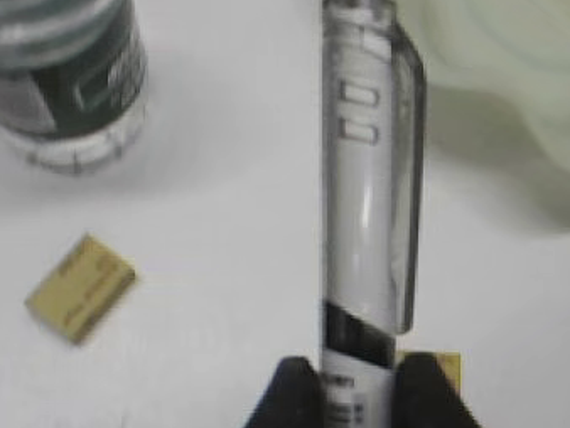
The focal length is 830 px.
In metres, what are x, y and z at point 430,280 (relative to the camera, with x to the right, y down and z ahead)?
(0.054, 0.025, 0.300)

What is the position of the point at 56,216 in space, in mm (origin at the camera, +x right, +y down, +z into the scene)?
(-82, 1, 310)

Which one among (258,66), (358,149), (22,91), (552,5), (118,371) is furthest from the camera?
(552,5)

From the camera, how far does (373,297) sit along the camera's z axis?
11.1cm

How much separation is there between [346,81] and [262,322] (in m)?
0.195

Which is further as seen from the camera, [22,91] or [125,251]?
[125,251]

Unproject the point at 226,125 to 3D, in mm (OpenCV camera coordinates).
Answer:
(-22, -33, 320)

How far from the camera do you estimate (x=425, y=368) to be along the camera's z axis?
112mm

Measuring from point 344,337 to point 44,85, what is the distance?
180 millimetres

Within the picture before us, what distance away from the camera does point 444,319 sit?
0.296m

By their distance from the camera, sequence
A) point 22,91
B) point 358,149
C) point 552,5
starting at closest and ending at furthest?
point 358,149 < point 22,91 < point 552,5

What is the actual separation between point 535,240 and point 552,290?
20mm

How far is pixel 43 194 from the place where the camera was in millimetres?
313

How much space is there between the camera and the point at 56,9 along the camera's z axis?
9.26 inches

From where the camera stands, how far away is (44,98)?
26.8 centimetres

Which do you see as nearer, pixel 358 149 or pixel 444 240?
pixel 358 149

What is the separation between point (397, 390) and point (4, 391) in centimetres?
22.0

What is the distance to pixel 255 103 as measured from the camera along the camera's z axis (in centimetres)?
32.2

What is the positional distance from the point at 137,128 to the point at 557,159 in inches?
6.12

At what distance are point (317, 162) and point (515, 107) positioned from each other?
81 mm

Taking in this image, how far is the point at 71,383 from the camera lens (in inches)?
11.50

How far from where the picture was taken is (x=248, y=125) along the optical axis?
0.320m

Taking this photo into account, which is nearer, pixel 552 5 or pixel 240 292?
pixel 240 292
